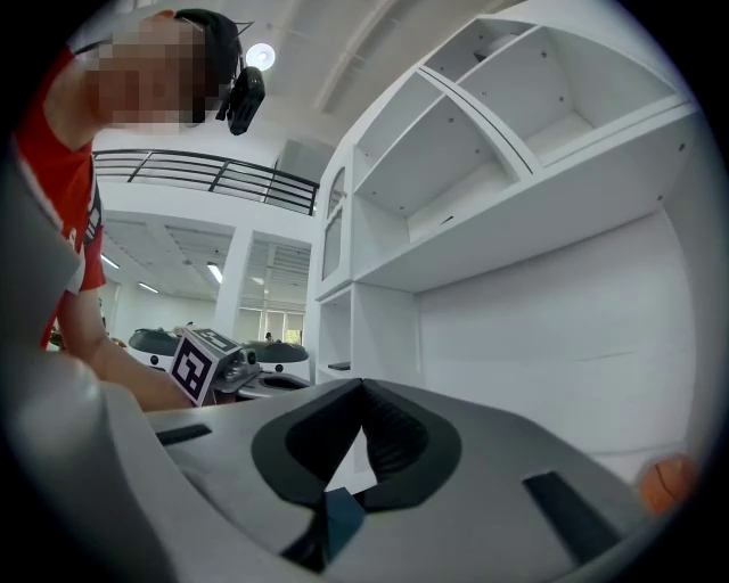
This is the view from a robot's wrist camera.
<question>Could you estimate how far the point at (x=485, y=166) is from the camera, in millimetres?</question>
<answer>353</answer>
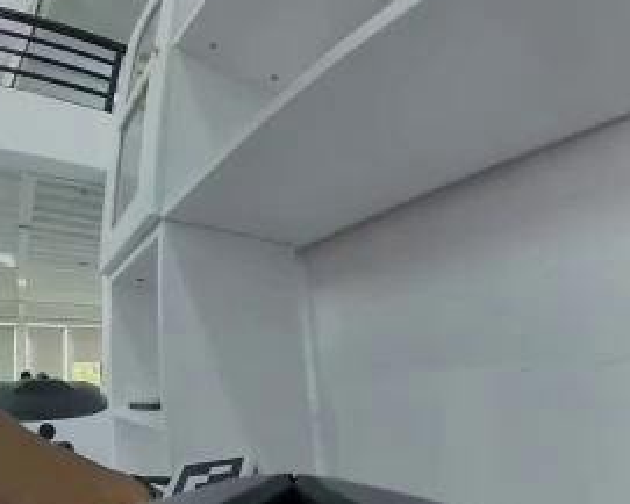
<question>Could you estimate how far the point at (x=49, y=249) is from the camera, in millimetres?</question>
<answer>2784</answer>
